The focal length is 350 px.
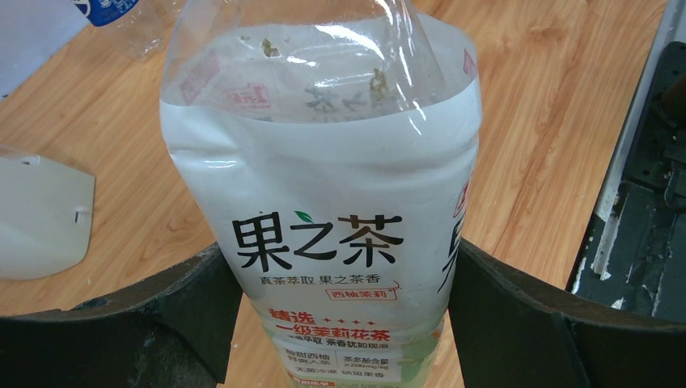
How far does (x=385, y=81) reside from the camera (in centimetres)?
7.7

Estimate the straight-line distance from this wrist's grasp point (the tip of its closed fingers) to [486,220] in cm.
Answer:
23.9

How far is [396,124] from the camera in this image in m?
0.070

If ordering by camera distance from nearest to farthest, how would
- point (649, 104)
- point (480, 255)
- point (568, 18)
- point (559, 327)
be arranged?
point (559, 327)
point (480, 255)
point (649, 104)
point (568, 18)

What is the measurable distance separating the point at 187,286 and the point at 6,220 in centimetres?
32.8

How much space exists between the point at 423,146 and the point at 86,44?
2.017 feet

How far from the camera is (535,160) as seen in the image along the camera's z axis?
0.367m

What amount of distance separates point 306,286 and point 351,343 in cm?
3.5

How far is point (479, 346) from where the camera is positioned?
0.349 feet

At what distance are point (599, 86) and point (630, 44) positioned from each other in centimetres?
8.0

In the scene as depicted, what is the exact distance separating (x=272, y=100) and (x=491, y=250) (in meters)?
0.308

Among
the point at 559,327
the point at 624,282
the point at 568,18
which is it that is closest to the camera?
the point at 559,327

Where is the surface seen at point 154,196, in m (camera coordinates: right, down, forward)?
(-0.217, -0.002, 0.388)

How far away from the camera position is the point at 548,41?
16.85 inches

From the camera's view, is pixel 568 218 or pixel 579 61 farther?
pixel 579 61

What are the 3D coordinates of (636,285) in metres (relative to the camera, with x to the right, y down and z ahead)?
(0.257, 0.079, 0.309)

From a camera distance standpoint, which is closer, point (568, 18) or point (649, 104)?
point (649, 104)

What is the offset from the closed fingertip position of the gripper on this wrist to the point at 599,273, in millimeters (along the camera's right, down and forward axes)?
(230, 53, 168)

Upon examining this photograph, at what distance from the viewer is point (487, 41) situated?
0.436 m

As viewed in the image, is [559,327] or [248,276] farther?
[248,276]

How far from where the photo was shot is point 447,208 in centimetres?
8.6

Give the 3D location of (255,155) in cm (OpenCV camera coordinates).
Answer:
(-2.1, -0.9, 7.8)

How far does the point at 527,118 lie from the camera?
38.8cm

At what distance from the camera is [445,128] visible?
7.3cm

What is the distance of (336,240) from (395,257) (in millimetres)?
17

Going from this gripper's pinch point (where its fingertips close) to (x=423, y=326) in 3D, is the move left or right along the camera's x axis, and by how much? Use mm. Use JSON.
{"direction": "right", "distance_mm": 27}

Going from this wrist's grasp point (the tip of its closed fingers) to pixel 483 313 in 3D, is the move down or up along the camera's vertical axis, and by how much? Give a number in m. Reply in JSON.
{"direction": "down", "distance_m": 0.017}
